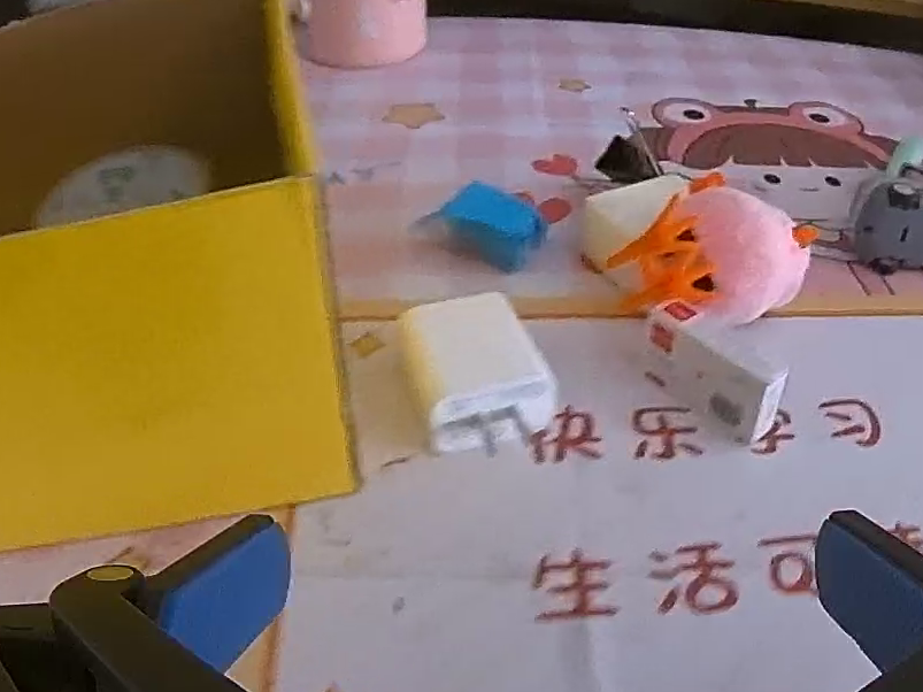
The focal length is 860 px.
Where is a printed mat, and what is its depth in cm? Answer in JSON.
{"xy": [784, 627], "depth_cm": 24.5}
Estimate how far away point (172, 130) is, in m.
0.380
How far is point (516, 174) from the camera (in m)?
0.448
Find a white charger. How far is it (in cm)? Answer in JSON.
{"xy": [479, 370], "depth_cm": 29.0}
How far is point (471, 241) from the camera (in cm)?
39.7
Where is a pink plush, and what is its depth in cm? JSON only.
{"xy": [744, 247], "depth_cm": 31.7}
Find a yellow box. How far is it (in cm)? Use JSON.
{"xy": [14, 374], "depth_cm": 20.3}
